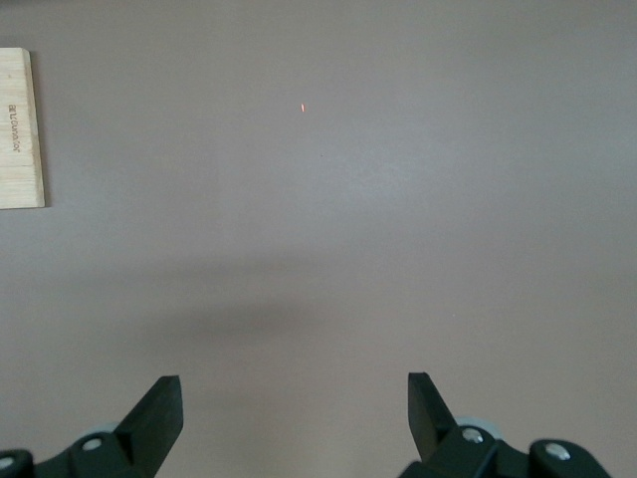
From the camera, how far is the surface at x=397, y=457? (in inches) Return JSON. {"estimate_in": 25.5}
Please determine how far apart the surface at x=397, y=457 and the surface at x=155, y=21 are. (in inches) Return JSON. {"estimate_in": 31.6}
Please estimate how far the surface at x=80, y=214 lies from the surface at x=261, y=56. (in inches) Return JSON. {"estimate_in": 14.9}
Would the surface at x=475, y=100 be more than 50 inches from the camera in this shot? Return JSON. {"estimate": false}
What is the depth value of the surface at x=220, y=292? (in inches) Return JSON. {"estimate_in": 24.4}
